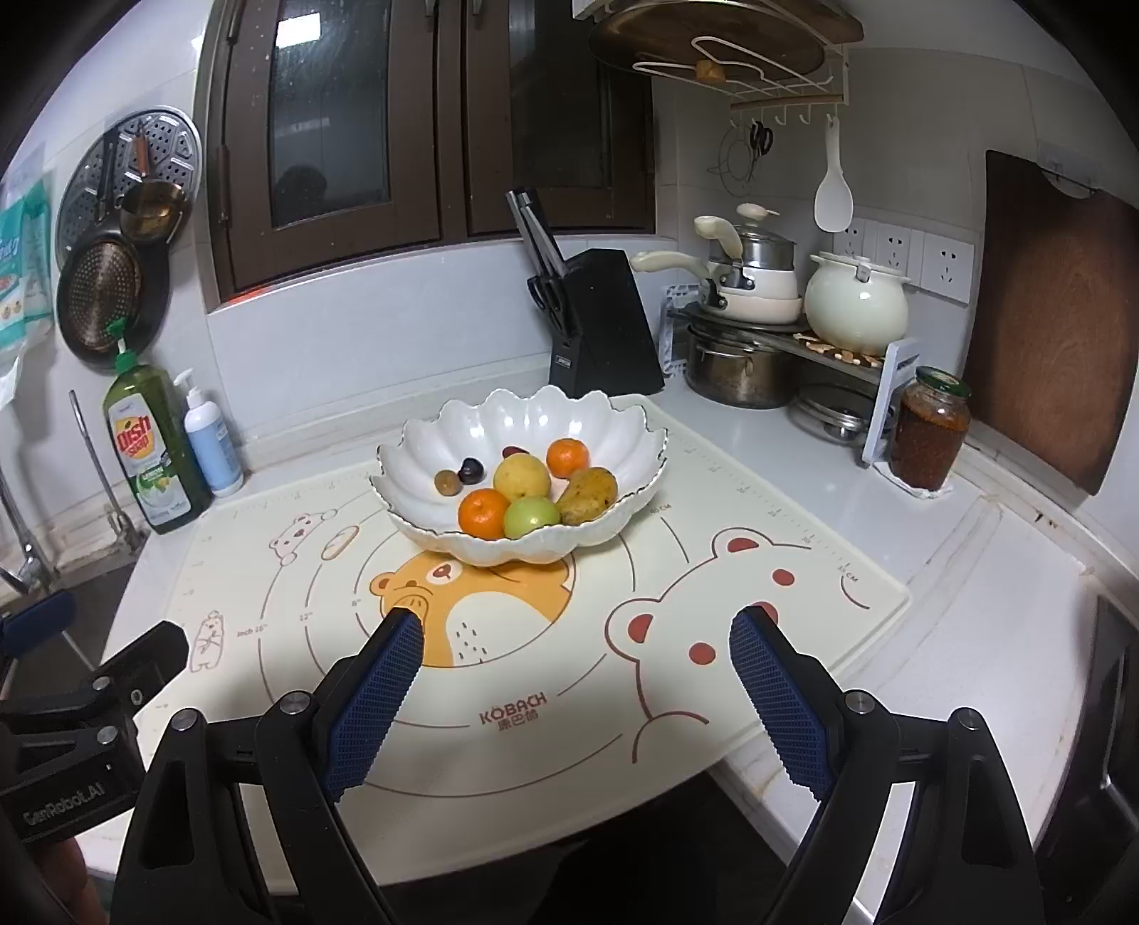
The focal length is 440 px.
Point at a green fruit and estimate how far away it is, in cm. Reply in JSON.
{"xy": [531, 514], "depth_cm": 34.7}
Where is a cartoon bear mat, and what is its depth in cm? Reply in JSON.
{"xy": [542, 684], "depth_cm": 27.4}
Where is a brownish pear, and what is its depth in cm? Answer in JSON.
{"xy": [588, 493], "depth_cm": 38.3}
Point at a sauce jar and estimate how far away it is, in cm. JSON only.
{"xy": [930, 435], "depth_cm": 39.7}
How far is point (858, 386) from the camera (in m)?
0.595
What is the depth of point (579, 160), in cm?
60.5
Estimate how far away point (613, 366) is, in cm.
62.4
